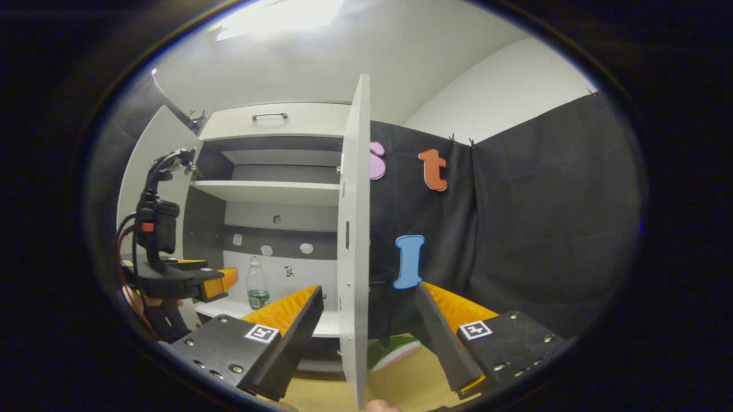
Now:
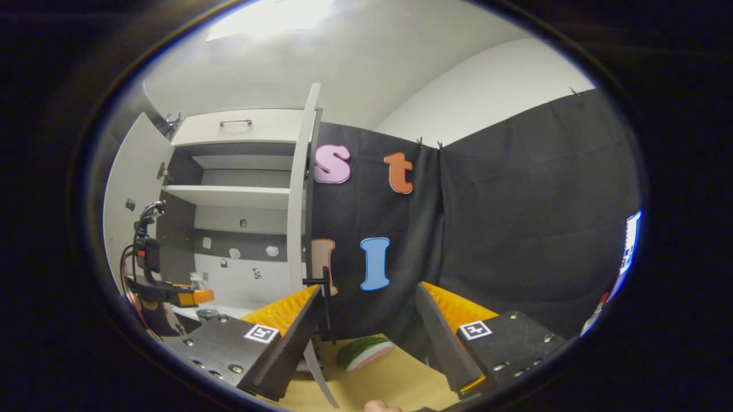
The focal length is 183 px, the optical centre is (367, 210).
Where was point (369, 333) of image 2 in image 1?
[396, 332]
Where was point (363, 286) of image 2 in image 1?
[396, 284]
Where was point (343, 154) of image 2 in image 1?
[378, 150]
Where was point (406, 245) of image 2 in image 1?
[440, 243]
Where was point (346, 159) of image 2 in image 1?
[381, 155]
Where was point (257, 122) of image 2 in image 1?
[293, 116]
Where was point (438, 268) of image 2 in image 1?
[470, 267]
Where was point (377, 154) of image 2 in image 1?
[411, 150]
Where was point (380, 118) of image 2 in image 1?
[408, 115]
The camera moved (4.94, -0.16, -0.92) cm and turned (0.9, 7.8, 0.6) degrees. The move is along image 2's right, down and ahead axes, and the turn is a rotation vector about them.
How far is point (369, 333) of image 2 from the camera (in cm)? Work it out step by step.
Match in image 1: (396, 332)
Lens distortion: too large to triangulate
Depth: about 76.5 cm
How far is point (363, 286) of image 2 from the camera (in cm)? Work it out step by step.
Match in image 1: (396, 284)
Lens distortion: too large to triangulate
Depth: about 78.9 cm
